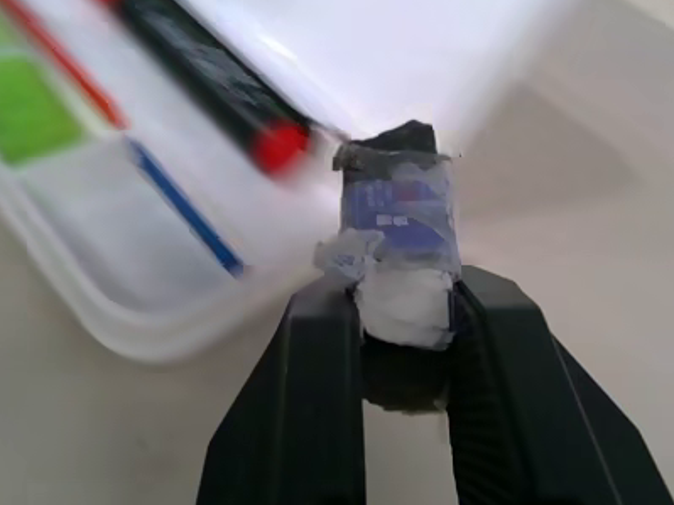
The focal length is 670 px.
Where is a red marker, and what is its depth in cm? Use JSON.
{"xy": [262, 124], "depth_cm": 20.1}
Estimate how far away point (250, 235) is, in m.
0.197
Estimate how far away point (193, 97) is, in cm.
21.8
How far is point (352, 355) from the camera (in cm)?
7.0
